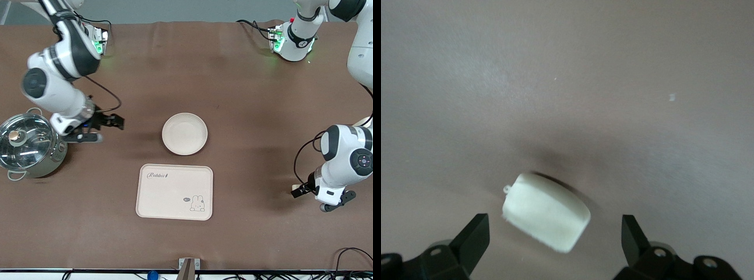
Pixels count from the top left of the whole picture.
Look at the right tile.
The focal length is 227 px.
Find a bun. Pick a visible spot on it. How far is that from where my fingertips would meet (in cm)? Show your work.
Where the fingertips would meet: pixel (555, 228), depth ≈ 16.4 cm
Bun: pixel (547, 213), depth ≈ 16.4 cm
Forward = object depth − fingertip depth = 16.4 − 16.4 = 0.0 cm
Right of the fingertips ≈ -0.6 cm
Down from the fingertips ≈ -1.1 cm
Distance = √(forward² + right² + down²) = √(0.0² + (-0.6)² + (-1.1)²) = 1.3 cm
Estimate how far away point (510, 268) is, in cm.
21.0
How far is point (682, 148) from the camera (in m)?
0.205
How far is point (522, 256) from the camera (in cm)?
20.9
